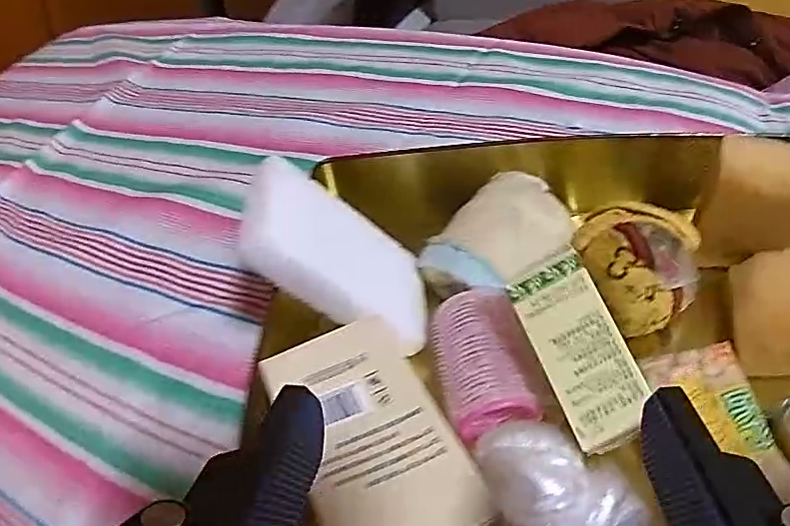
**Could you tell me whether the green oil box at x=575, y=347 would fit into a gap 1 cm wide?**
no

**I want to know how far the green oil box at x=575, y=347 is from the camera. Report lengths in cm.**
21.5 cm

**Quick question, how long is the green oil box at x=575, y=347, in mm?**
72 mm

